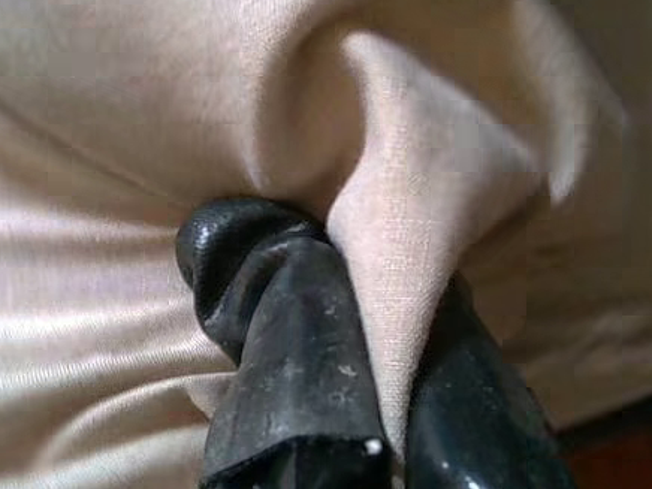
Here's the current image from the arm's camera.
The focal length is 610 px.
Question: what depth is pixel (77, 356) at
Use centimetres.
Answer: Approx. 10.0 cm

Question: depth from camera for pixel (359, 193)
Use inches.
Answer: Approx. 2.7 in

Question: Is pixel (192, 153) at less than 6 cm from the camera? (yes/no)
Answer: No

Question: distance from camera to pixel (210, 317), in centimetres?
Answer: Approx. 8.5 cm

